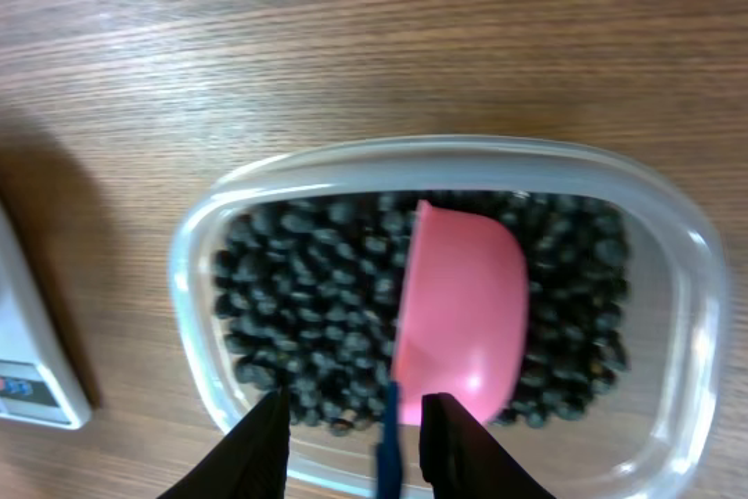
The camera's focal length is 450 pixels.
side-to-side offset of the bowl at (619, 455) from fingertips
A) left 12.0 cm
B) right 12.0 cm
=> B
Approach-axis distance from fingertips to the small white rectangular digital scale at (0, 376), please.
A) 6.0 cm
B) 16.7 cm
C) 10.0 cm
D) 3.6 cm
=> B
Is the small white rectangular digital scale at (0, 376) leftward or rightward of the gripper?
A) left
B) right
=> A
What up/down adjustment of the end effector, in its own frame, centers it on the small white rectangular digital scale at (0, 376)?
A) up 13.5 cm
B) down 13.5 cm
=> B
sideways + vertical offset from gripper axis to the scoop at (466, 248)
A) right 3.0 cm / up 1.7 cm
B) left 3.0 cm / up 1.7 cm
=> A
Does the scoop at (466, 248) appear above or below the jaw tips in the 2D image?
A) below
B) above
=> B
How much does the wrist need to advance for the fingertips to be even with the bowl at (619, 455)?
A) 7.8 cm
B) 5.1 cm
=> A
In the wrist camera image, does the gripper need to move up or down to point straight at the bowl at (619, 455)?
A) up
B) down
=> B
